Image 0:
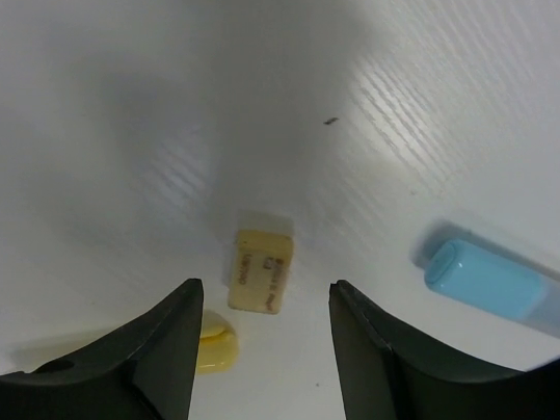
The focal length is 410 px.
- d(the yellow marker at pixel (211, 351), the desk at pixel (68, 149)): 10.3 cm.
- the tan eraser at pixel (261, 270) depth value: 16.1 cm.
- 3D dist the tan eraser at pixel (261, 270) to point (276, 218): 2.1 cm.
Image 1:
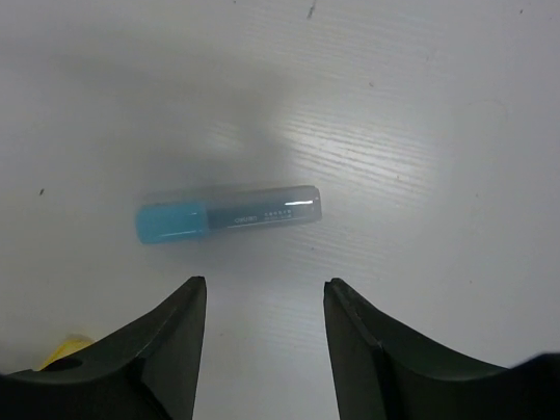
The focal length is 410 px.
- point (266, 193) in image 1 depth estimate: 26.4 cm.
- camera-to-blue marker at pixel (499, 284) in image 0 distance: 15.8 cm.
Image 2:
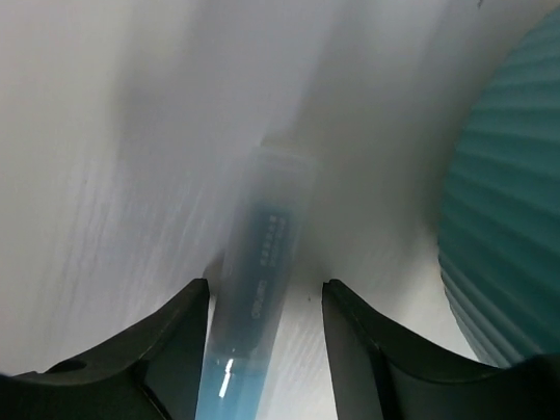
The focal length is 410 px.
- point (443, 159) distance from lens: 14.0 cm.
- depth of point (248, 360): 15.4 cm.
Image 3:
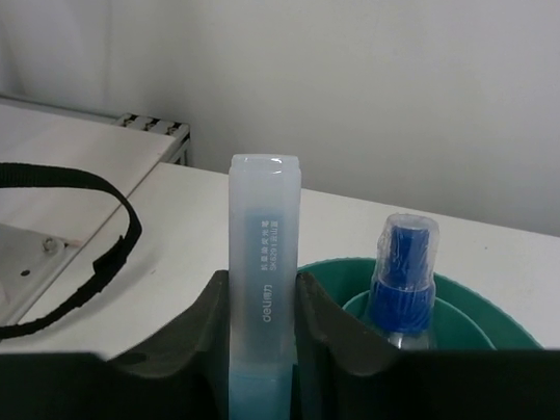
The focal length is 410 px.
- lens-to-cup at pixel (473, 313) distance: 21.0 cm.
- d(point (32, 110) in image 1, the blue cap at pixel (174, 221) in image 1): 11.0 cm.
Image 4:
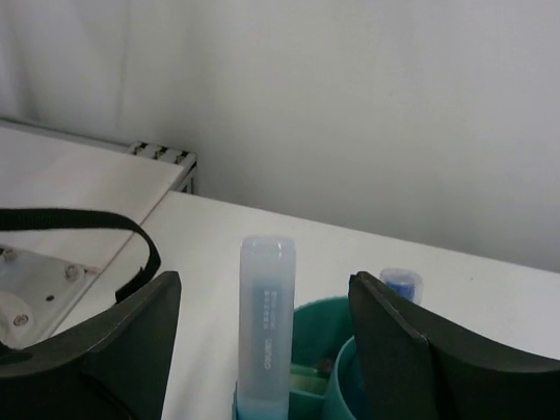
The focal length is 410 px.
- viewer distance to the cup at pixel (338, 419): 17.4 cm.
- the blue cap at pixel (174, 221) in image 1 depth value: 25.3 cm.
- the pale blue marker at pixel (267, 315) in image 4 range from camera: 17.1 cm.
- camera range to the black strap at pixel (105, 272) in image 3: 27.0 cm.
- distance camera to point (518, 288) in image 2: 8.0 cm.
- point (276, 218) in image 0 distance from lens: 16.2 cm.
